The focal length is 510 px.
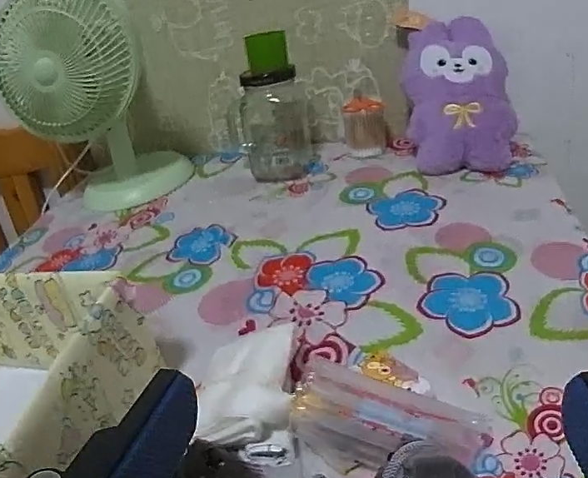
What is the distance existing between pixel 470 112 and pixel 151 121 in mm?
507

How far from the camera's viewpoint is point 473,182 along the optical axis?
1.863 ft

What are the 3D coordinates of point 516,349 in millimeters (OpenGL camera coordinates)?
(153, -78, -327)

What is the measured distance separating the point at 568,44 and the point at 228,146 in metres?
0.542

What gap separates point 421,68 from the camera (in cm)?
60.5

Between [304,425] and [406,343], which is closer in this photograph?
[304,425]

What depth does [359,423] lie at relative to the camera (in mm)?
253

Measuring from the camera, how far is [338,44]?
0.695 metres

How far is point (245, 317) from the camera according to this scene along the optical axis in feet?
1.377

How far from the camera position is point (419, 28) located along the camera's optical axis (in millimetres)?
635

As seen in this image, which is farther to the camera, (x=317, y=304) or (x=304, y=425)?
(x=317, y=304)

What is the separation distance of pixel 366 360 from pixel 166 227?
1.098 ft

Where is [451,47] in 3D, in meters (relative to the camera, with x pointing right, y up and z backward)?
(0.196, 0.248, -0.603)

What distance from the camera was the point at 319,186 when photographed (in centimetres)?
62.4

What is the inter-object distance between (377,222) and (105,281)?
0.293 m

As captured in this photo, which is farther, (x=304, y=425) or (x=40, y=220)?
(x=40, y=220)

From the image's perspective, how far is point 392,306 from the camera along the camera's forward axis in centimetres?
39.8

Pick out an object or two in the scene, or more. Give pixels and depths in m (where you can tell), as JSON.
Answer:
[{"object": "folded white cloth", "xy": [249, 375], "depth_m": 0.298}, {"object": "clear packet", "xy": [382, 412]}]
